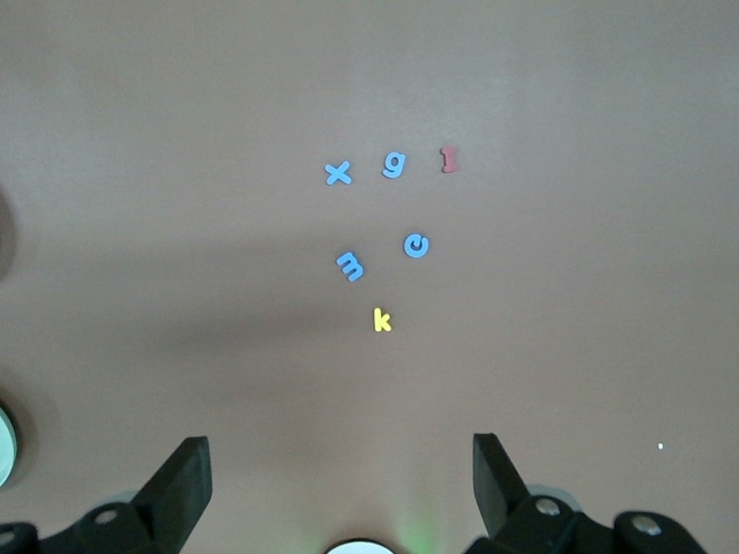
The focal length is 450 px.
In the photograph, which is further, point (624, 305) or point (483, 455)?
point (624, 305)

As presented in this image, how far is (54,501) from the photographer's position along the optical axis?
2.251ft

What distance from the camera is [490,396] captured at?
2.156 feet

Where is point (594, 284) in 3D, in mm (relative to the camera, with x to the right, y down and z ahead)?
(311, 8, 624)

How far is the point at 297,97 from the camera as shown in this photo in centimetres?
56.9

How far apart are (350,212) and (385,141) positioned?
0.103 m

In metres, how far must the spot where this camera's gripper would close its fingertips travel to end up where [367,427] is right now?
0.527

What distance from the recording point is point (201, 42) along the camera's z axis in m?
0.553

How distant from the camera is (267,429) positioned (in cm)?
66.4

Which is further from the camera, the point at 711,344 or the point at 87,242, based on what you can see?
the point at 711,344

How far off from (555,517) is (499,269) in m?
0.540

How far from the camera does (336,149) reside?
583mm

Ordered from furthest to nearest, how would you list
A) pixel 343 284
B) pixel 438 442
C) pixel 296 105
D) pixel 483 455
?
1. pixel 438 442
2. pixel 343 284
3. pixel 296 105
4. pixel 483 455

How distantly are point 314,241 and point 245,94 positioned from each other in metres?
0.208

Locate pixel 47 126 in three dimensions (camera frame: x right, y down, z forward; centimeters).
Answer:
(-42.0, -19.8, 57.3)

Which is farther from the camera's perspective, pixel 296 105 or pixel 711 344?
pixel 711 344

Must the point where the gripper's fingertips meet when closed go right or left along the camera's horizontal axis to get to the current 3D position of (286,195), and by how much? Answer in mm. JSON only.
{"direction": "left", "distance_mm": 103}

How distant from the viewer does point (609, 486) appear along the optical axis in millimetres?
692

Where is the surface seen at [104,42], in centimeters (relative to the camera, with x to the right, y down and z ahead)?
(-33.4, -29.5, 55.2)

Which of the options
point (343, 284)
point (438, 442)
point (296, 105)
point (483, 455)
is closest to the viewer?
point (483, 455)

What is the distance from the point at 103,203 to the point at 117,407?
0.298 metres

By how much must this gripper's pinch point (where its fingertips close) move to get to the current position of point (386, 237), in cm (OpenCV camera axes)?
(3.0, -11.6, 44.4)

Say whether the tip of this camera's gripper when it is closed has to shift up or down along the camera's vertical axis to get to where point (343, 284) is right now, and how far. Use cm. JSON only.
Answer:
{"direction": "up", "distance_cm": 5.2}

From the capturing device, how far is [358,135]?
0.580 meters

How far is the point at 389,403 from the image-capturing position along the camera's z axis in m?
0.657

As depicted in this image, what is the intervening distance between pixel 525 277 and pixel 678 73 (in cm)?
32.0

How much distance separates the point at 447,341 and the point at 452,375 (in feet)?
0.177
